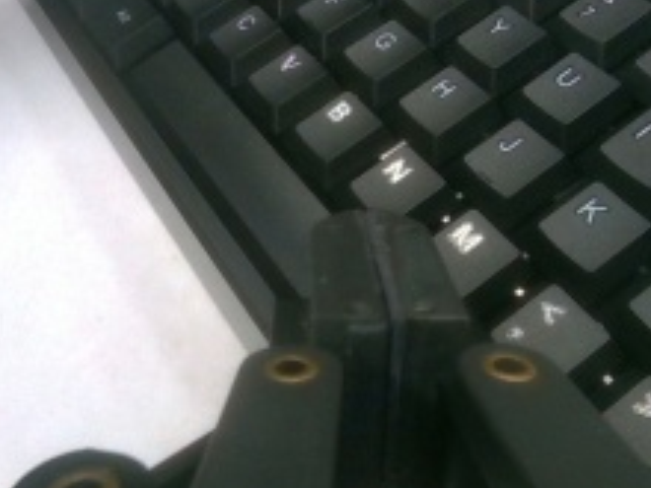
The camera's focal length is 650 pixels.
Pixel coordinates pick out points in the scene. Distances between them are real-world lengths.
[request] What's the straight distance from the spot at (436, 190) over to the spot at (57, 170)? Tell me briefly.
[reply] Just about 0.100 meters.
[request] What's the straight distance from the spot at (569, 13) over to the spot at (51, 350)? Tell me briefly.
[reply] Just about 0.129 meters.
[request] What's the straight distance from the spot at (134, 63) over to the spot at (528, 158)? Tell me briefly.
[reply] Just about 0.094 meters.
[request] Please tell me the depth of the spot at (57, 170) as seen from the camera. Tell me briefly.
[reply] About 0.162 meters.
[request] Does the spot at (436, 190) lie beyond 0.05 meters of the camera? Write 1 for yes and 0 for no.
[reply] 1
